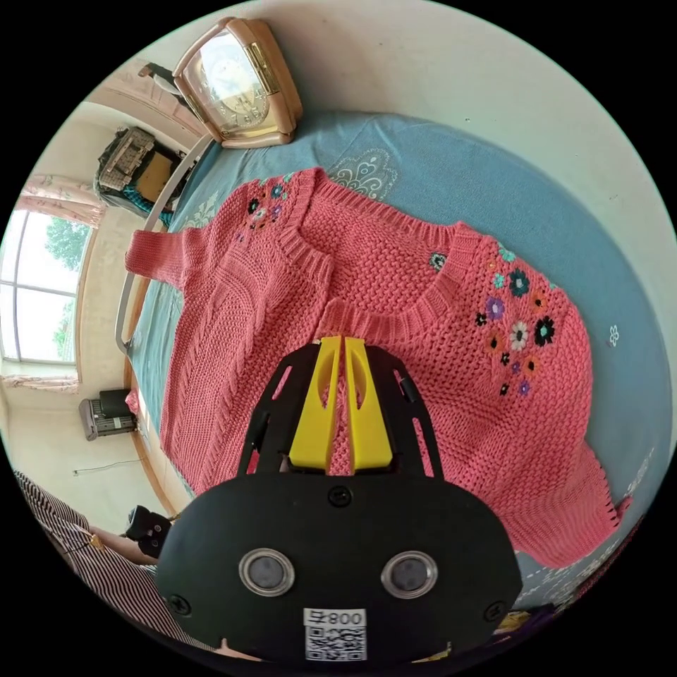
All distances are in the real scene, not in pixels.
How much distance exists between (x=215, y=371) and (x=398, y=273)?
0.281 metres

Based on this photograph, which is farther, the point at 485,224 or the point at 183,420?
the point at 183,420

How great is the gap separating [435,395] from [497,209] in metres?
0.207

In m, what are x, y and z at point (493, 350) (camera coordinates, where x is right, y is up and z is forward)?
(0.127, -0.006, 0.138)

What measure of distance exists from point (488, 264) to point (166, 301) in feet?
2.066

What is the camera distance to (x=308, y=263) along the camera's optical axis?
0.671 ft

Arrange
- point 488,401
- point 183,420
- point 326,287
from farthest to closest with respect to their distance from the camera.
point 183,420, point 326,287, point 488,401

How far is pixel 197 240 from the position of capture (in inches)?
12.13

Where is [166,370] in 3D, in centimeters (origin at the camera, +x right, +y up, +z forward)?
(-42.5, -6.5, 36.5)

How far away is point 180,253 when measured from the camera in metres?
0.337

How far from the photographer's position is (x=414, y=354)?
0.165 m

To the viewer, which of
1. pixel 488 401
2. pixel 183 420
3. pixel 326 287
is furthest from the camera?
pixel 183 420

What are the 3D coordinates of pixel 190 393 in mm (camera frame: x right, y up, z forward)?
(-286, -94, 302)

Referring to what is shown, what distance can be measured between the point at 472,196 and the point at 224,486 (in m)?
0.289

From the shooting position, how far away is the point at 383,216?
0.598 feet

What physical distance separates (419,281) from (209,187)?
0.549m

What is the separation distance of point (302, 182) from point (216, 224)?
6.66 inches

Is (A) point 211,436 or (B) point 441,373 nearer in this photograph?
(B) point 441,373

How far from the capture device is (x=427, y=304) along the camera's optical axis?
0.156 meters

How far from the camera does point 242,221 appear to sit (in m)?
0.261

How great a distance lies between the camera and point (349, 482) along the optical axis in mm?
48

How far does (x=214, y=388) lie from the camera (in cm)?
25.3
